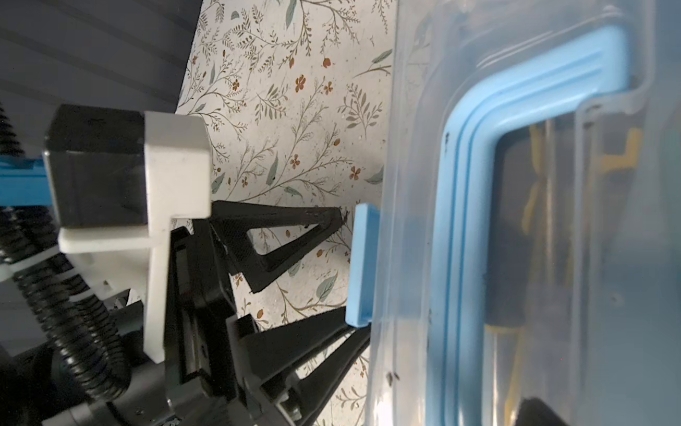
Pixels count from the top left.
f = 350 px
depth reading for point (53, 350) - 18 cm
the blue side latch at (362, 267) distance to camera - 16 cm
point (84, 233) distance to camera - 13 cm
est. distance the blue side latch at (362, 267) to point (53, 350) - 15 cm
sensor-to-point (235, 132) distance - 45 cm
